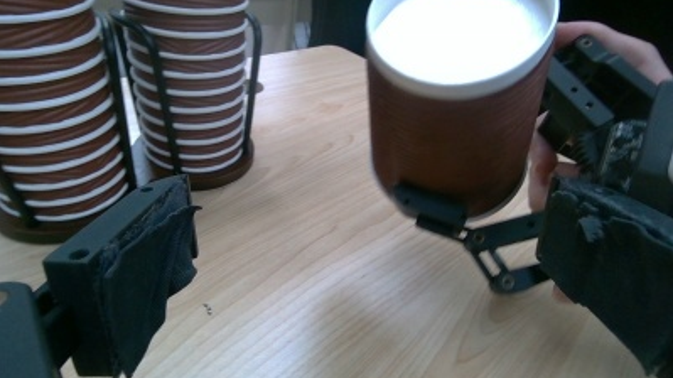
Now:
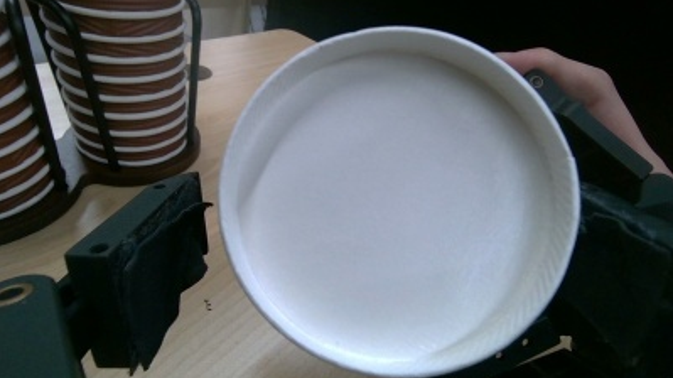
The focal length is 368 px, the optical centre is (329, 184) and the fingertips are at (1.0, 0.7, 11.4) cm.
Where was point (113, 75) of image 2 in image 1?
[184, 88]
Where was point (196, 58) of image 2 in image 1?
[255, 72]
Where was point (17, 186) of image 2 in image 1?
[100, 187]
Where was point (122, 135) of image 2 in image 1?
[187, 144]
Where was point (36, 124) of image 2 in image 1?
[117, 132]
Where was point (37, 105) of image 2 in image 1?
[120, 115]
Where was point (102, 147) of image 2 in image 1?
[168, 154]
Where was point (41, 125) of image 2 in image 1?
[121, 133]
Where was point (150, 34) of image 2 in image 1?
[218, 52]
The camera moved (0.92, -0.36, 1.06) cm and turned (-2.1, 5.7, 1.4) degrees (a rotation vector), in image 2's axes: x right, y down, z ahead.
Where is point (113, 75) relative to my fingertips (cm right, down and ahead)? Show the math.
Match in image 1: (184, 88)
Lens distortion: small
With the camera's turn undone = (184, 88) rotated by (2.1, -5.7, -1.4) degrees = (135, 73)
Disparity in x = 135 - 113 = 22 px
Pixels from centre = 135 - 329 = -194 px
Depth = (focal length * move right - pixels from centre * move ahead) / disparity = (368 * 0.92 - (-194) * 1.06) / 22 = (338.56 - (-205.64)) / 22 = 544.2 / 22 = 24.7 cm
Right of the camera ~ -14.6 cm
Down from the camera ~ -7.4 cm
Offset = (right, down, depth) - fingertips = (-14.6, -7.4, 24.7) - (1.0, 0.7, 11.4) = (-15.6, -8.1, 13.3) cm
Between the fingers? no
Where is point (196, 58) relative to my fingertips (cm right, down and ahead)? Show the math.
Match in image 1: (255, 72)
Lens distortion: small
With the camera's turn undone = (255, 72) rotated by (2.1, -5.7, -1.4) degrees = (212, 56)
Disparity in x = 212 - 196 = 16 px
Pixels from centre = 212 - 329 = -117 px
Depth = (focal length * move right - pixels from centre * move ahead) / disparity = (368 * 0.92 - (-117) * 1.06) / 16 = (338.56 - (-124.02)) / 16 = 462.58 / 16 = 28.9 cm
Right of the camera = (x - centre x) * depth / focal length = (196 - 329) * 28.9 / 368 = -10.4 cm
Down from the camera = (y - centre y) * depth / focal length = (58 - 184) * 28.9 / 368 = -9.9 cm
Offset = (right, down, depth) - fingertips = (-10.4, -9.9, 28.9) - (1.0, 0.7, 11.4) = (-11.4, -10.6, 17.5) cm
Between the fingers? no
